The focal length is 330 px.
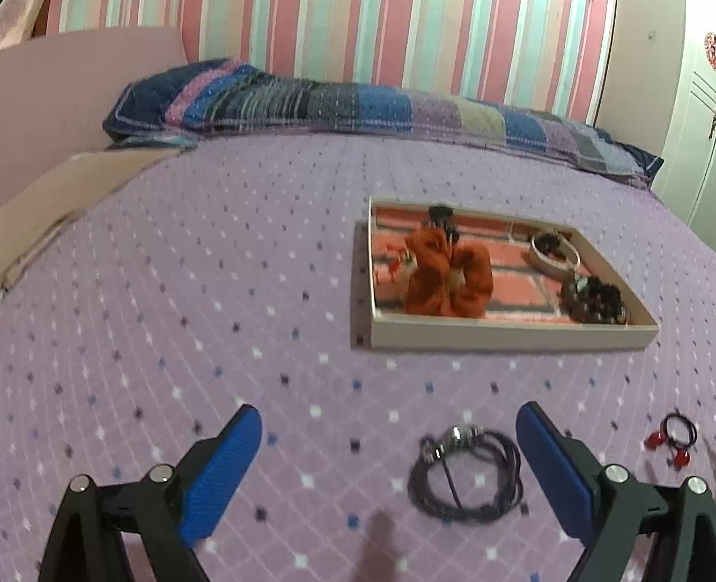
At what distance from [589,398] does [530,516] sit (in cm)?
12.8

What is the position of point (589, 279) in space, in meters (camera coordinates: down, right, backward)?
(-0.018, 0.281, -0.333)

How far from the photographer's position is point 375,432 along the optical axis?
0.203 meters

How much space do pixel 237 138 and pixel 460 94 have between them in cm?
113.4

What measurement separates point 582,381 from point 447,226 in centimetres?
23.8

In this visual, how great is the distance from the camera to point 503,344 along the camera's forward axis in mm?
260

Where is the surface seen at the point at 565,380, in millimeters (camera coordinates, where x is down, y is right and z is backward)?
(76, 180, -240)

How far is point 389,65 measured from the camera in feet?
4.383

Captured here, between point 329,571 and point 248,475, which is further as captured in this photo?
point 248,475

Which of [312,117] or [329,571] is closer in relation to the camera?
[329,571]

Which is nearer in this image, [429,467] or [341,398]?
[429,467]

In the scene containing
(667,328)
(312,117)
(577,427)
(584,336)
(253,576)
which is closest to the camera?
(253,576)

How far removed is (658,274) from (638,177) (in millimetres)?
958

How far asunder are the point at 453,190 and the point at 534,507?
537mm

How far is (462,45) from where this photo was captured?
123.5cm

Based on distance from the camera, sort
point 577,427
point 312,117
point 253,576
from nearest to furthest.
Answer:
1. point 253,576
2. point 577,427
3. point 312,117

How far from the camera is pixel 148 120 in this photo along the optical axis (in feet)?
2.974

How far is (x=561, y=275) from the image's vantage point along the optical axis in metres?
0.360

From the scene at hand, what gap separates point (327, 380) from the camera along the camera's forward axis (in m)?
0.237

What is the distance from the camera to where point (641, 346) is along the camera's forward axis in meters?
0.270

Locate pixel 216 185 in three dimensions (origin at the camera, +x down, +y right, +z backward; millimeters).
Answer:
(-200, -268, -561)

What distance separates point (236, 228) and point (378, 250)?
19.8cm

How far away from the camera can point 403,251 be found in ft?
1.283
